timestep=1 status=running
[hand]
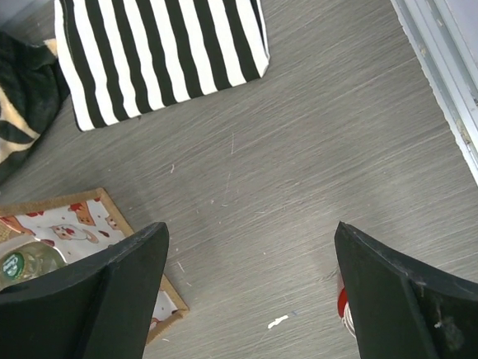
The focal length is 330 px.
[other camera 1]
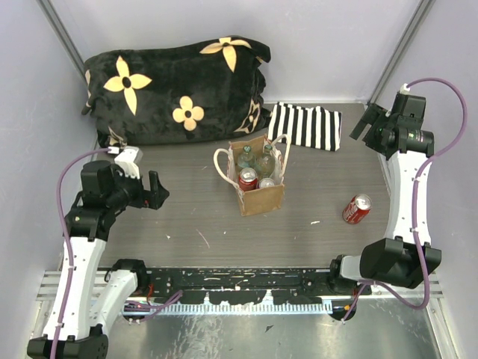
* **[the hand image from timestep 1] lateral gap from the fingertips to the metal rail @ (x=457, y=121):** 22.8 centimetres to the right.
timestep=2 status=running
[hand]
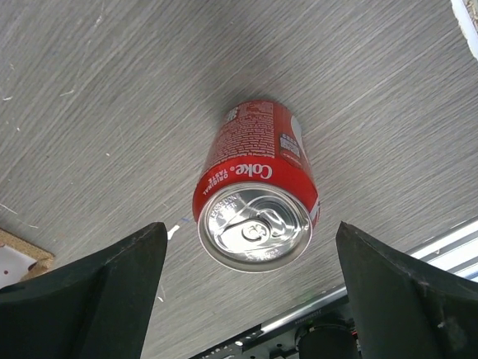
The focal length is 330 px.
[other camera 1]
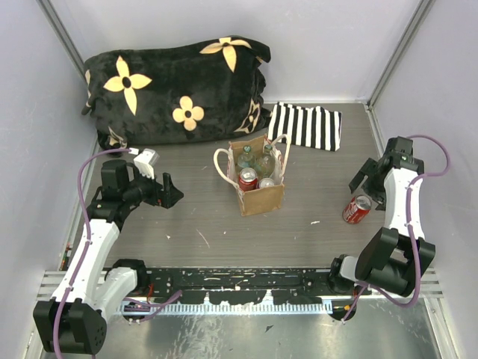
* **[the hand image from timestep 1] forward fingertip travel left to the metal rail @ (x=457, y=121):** 20.6 centimetres.
